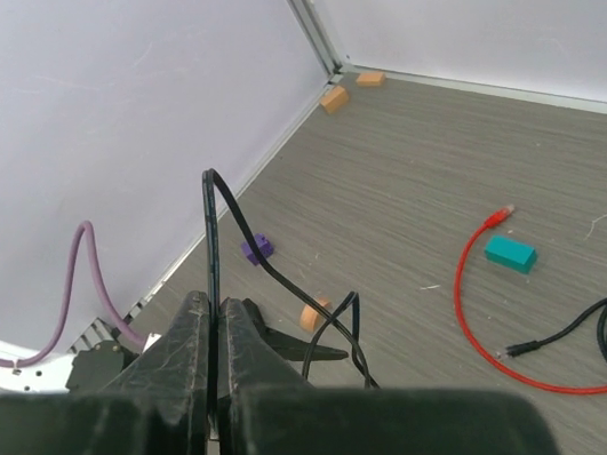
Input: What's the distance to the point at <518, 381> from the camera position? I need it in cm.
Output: 58.0 cm
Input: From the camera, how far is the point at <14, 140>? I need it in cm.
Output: 71.8 cm
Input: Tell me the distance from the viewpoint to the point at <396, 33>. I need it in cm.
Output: 89.9 cm
